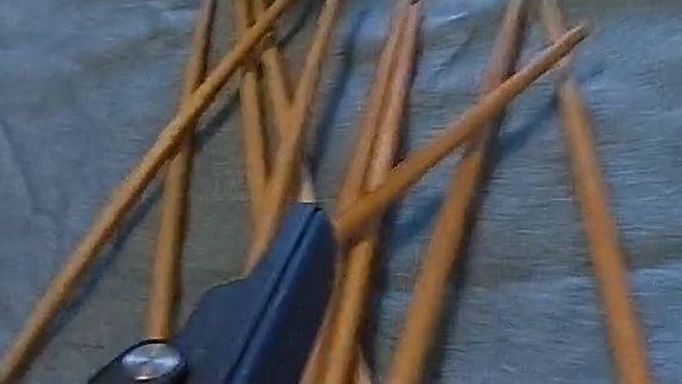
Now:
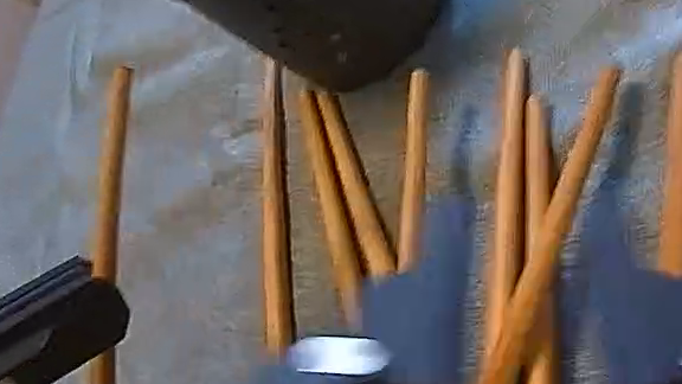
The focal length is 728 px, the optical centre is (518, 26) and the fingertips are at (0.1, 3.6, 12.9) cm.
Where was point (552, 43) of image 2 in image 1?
out of view
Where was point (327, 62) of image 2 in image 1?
out of view
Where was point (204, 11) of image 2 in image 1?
out of view
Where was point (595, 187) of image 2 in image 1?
[443, 64]
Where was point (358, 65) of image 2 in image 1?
out of view
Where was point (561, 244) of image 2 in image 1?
[413, 94]
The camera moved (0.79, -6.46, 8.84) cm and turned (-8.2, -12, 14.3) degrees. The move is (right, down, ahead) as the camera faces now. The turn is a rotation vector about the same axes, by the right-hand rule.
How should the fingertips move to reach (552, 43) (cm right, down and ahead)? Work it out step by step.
Match in image 1: out of view, so can't triangulate
Depth by eye ~ 20.6 cm
Right of the camera = (x - centre x) * depth / focal length = (552 - 518) * 20.6 / 728 = 1.0 cm
Down from the camera = (y - centre y) * depth / focal length = (43 - 26) * 20.6 / 728 = 0.5 cm
From the fingertips = (right, down, depth) - fingertips = (1.0, 0.5, 20.6) - (0.1, 3.6, 12.9) = (0.9, -3.1, 7.7) cm
Between the fingers? no
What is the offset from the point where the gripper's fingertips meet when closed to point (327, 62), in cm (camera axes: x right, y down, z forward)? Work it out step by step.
Match in image 1: out of view, so can't triangulate
Depth by eye ~ 22.4 cm
Right of the camera = (x - centre x) * depth / focal length = (327 - 518) * 22.4 / 728 = -5.9 cm
Down from the camera = (y - centre y) * depth / focal length = (62 - 26) * 22.4 / 728 = 1.1 cm
From the fingertips = (right, down, depth) - fingertips = (-5.9, 1.1, 22.4) - (0.1, 3.6, 12.9) = (-6.0, -2.5, 9.5) cm
Between the fingers? no
